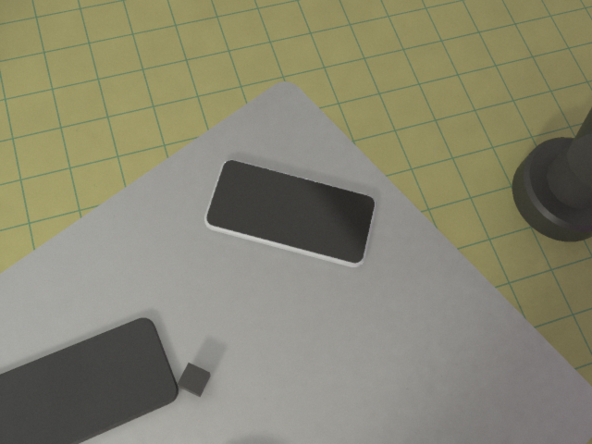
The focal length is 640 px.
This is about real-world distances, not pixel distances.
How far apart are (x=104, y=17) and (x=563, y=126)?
47.9 centimetres

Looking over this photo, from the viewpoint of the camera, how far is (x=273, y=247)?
57.6 centimetres

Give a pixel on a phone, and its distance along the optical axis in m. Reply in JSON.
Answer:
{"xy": [291, 213], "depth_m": 0.581}

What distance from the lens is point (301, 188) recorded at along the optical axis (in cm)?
59.1

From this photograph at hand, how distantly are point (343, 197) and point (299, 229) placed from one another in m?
0.053

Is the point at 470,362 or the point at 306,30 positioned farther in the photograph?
the point at 306,30

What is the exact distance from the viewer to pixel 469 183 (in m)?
0.617

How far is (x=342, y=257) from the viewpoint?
569mm

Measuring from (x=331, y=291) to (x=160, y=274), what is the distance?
5.91 inches

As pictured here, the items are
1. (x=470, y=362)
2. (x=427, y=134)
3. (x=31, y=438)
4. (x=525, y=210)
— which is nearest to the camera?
(x=31, y=438)

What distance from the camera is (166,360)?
20.66 inches

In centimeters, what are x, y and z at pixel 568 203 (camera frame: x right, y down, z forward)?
(24.4, -1.6, 57.5)

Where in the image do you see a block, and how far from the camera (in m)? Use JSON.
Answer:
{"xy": [193, 379], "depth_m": 0.509}

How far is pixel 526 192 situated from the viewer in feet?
1.916

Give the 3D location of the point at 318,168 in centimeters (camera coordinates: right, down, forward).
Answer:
(2.1, -5.0, 60.9)

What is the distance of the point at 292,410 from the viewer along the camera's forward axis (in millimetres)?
525

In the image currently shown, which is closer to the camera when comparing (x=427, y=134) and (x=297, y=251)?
(x=297, y=251)

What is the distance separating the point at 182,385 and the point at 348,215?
207 mm

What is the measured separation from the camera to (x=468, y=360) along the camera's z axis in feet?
1.813
